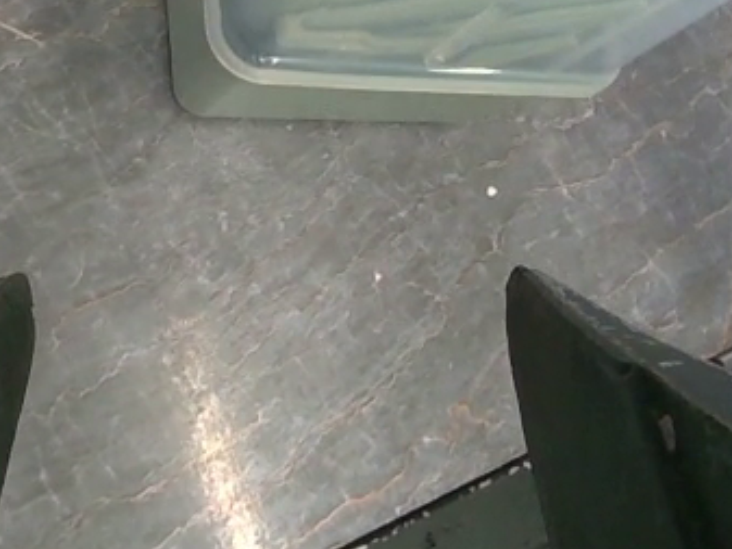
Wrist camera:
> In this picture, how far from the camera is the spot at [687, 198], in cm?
approximately 60.8 cm
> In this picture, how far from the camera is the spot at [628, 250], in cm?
approximately 57.5 cm
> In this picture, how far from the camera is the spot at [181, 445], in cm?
approximately 42.0 cm
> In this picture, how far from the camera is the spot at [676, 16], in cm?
approximately 35.7 cm
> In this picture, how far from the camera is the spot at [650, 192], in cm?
approximately 59.2 cm
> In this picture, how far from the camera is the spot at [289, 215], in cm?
approximately 46.2 cm
